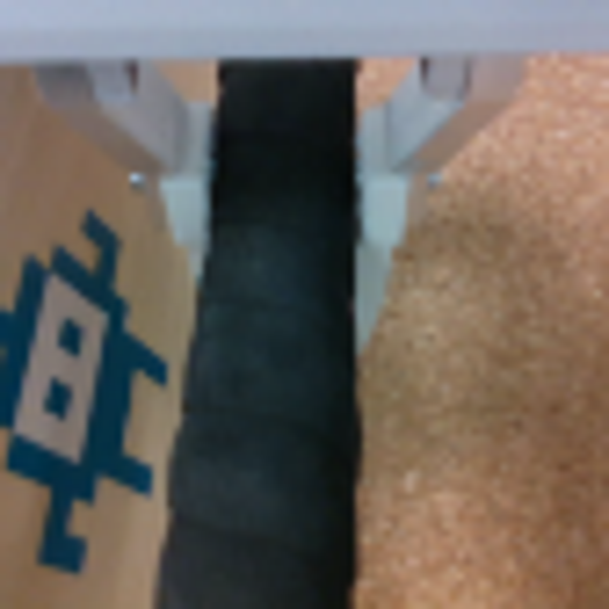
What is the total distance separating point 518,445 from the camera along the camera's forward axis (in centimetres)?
25.7

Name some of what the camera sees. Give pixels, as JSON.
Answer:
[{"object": "black vertical bar-shaped handle", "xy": [286, 344]}]

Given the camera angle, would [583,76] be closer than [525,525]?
No

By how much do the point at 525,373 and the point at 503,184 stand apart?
0.080 m

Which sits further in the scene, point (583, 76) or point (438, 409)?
point (583, 76)

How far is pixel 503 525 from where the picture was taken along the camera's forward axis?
9.71 inches

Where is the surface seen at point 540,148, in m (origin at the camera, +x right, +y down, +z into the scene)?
(0.091, -0.062, 0.304)

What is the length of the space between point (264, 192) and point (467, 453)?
0.151 metres

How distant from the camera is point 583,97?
0.308 m

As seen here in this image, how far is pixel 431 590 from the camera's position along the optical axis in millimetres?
245

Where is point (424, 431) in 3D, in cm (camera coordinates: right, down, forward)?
(4.0, 4.4, 26.9)

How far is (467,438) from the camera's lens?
0.263 meters

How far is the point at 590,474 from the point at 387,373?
0.077 metres

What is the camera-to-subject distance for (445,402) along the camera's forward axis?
0.271 meters

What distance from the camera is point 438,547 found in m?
0.250

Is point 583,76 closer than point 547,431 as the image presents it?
No

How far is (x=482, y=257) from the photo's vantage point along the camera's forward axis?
0.292m

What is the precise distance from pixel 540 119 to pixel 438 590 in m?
0.186
